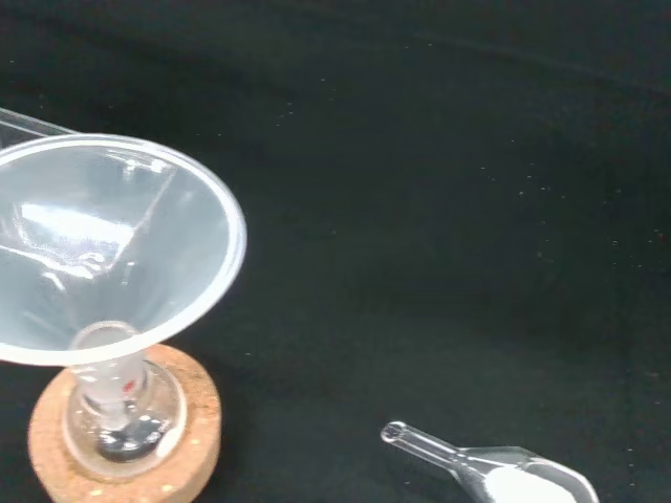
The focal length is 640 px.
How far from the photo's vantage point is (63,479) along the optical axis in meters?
0.259

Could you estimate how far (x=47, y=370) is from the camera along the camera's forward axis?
319 mm

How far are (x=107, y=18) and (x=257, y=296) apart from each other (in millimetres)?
289

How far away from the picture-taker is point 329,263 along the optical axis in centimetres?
38.8

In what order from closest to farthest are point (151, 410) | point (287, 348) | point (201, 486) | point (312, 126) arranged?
1. point (151, 410)
2. point (201, 486)
3. point (287, 348)
4. point (312, 126)

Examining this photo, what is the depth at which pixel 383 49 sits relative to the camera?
542 millimetres

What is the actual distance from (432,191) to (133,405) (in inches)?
10.17

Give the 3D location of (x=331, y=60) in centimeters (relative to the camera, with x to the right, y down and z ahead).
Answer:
(-0.5, -15.7, 52.1)

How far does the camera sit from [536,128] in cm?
50.4

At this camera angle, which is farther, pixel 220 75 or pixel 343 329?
pixel 220 75

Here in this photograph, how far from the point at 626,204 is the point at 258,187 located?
262 millimetres

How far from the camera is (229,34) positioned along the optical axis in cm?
52.3

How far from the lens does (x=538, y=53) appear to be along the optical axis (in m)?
0.573

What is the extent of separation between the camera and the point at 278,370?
13.30 inches

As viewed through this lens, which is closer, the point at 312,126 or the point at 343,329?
the point at 343,329

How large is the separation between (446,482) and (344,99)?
0.968 ft

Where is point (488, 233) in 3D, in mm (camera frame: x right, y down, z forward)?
(99, -13, 425)

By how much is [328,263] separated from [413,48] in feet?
0.831

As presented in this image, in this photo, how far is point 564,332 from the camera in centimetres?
38.2

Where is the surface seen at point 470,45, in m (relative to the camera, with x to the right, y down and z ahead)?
(0.116, -0.182, 0.566)

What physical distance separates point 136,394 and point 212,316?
0.342ft

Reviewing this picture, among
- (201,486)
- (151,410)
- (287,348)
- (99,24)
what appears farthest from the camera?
(99,24)

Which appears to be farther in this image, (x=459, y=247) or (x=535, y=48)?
(x=535, y=48)
